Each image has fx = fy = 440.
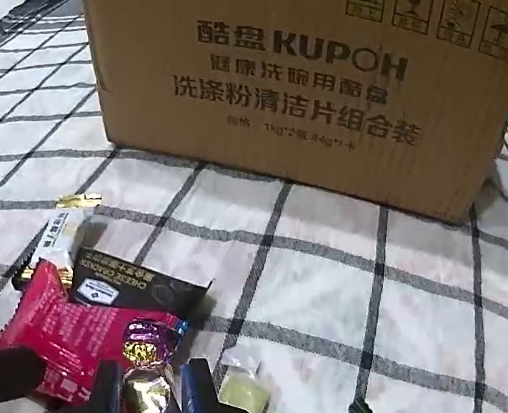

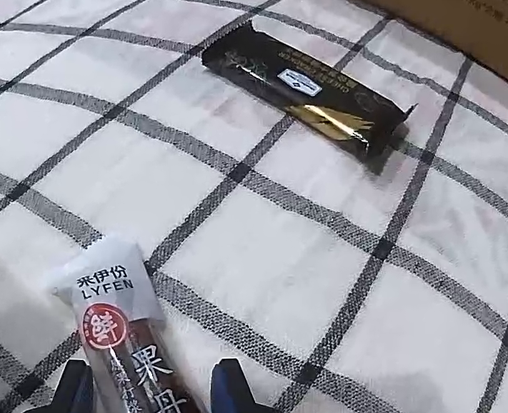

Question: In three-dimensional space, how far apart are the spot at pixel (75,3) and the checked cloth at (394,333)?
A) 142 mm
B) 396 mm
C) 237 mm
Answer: C

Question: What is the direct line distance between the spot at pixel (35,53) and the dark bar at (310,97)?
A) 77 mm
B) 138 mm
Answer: B

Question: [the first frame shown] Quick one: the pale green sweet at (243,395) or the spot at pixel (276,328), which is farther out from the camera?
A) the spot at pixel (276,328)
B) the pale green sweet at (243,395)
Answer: A

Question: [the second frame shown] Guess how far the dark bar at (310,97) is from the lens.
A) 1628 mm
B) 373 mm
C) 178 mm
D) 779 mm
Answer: C

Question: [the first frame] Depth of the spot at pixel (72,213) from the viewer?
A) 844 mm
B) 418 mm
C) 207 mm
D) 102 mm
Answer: C

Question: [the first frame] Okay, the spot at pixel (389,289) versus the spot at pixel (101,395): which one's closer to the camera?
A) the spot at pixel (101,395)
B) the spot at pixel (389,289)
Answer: A

